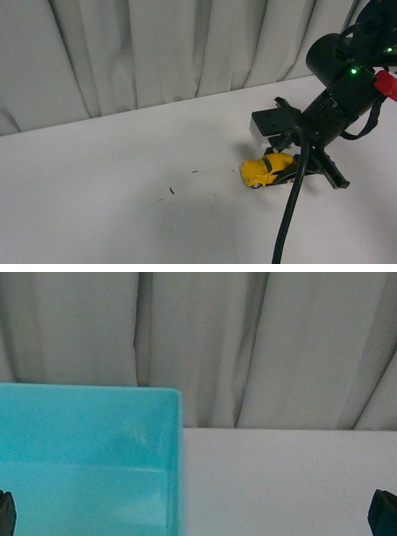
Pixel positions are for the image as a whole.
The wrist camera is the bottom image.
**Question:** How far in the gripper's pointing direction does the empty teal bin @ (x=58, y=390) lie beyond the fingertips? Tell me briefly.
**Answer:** The axial distance from the jaws to the empty teal bin @ (x=58, y=390) is 32.2 cm.

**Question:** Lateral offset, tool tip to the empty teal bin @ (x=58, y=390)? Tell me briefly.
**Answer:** Measured left/right from the fingertips, the empty teal bin @ (x=58, y=390) sits 9.7 cm left.

